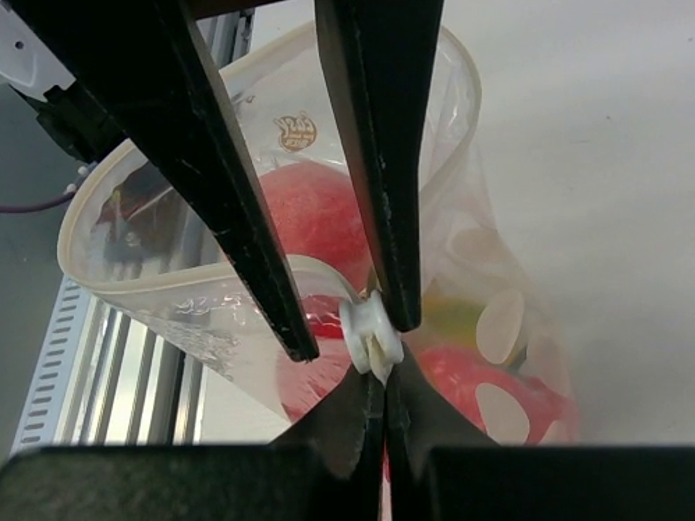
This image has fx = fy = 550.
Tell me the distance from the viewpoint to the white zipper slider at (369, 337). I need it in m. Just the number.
0.110
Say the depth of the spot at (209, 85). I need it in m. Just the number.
0.080
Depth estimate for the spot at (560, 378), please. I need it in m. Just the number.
0.327
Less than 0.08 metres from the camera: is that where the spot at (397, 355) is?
nope
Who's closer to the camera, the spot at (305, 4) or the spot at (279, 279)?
spot at (279, 279)
